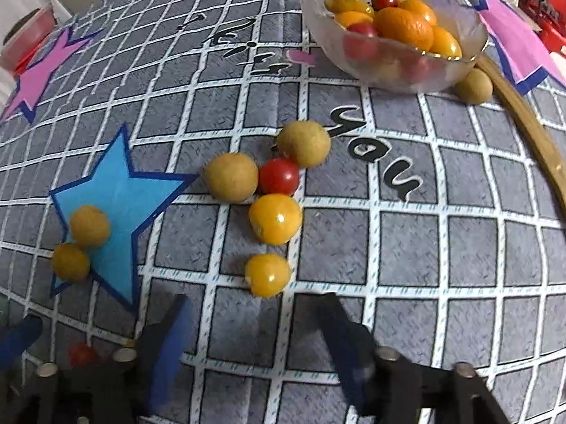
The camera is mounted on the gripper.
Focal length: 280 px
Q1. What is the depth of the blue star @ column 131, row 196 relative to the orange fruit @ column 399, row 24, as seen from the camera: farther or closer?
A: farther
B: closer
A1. A

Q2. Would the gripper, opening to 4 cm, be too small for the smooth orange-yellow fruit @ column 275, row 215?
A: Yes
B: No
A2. B

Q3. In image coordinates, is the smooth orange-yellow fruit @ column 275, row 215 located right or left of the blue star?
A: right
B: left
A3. A

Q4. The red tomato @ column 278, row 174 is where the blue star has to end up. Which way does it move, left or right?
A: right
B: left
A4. A

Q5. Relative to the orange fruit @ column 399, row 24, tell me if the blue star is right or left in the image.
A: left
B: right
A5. A

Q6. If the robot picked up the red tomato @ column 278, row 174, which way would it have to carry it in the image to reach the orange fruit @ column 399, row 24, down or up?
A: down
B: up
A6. B

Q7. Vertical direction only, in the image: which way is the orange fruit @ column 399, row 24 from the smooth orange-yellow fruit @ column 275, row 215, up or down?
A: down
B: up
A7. B

